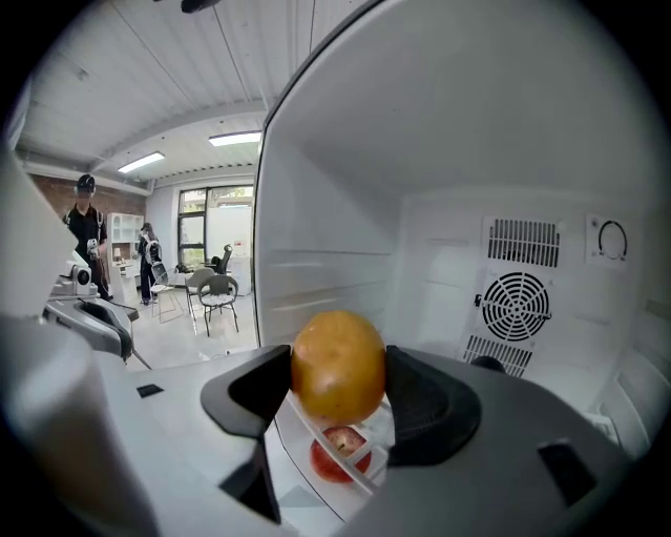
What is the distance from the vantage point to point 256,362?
66mm

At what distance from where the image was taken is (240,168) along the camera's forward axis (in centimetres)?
274.8

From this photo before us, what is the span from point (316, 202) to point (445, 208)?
16.8 centimetres

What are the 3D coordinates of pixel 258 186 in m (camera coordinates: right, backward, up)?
(-0.063, -0.115, 0.067)

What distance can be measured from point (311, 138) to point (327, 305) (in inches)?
6.32

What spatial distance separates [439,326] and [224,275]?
2349mm

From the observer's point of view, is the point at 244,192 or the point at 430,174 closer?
the point at 430,174

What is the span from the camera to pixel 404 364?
68 mm

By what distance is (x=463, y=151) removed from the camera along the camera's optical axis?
0.311ft

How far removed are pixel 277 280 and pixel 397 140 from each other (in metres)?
0.154

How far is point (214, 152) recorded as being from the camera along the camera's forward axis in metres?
2.144

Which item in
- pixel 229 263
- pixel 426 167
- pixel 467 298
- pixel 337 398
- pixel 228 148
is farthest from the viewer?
pixel 229 263

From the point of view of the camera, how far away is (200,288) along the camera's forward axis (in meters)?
1.692

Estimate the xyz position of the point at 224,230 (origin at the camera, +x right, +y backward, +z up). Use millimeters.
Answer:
(-2499, -3098, 848)

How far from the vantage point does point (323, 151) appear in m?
0.125

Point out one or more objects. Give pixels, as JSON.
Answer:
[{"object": "white wire shelf", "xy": [306, 422]}, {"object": "round slotted fan grille", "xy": [515, 305]}, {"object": "glossy red apple", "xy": [331, 462]}]

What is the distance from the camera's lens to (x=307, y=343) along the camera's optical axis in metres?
0.091

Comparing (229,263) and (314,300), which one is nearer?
(314,300)
